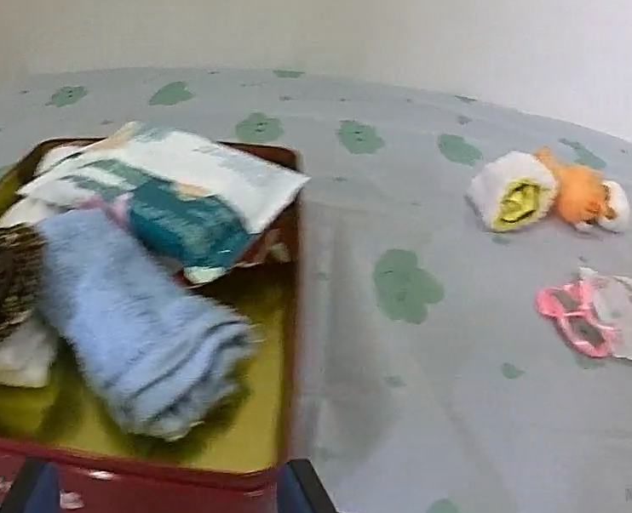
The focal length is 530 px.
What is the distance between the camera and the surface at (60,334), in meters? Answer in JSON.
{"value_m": 0.23}

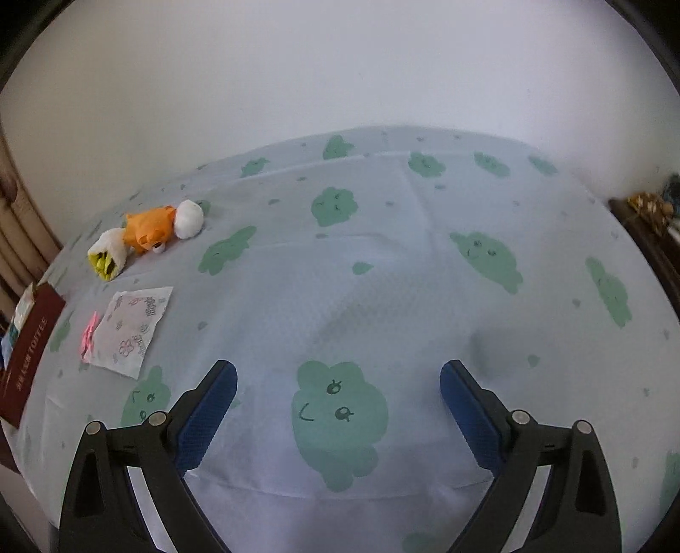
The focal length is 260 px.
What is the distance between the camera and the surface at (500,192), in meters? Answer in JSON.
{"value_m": 0.22}

